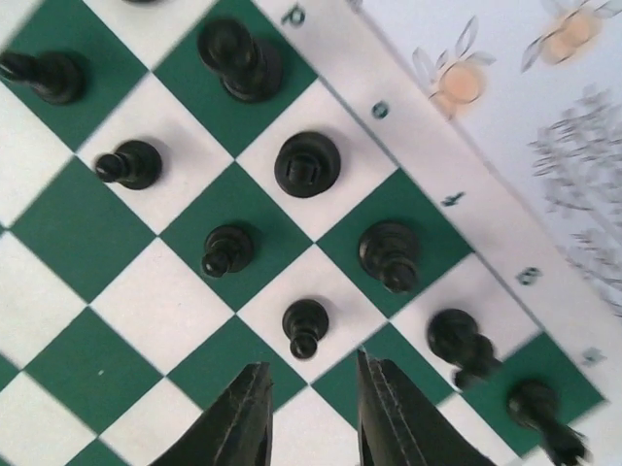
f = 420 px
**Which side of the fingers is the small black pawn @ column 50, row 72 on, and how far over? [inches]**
Left 3 in.

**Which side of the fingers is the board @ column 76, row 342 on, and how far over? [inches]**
Left 3 in.

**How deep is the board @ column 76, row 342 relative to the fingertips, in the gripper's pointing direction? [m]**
0.04 m.

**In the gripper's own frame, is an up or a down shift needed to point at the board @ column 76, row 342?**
Down.

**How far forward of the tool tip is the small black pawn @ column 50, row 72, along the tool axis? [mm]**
53 mm.

